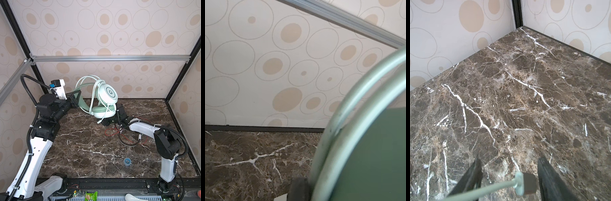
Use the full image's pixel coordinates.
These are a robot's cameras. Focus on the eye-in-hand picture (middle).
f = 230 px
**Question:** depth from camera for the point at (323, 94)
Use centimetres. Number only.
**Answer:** 82.0

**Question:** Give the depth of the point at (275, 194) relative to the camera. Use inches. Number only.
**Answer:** 25.0

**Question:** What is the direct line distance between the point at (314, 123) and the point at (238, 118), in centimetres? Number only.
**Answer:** 31.6

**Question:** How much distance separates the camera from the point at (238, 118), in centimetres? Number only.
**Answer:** 73.6

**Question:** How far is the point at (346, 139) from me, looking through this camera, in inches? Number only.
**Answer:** 3.0

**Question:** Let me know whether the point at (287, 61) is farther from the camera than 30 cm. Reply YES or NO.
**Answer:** YES.

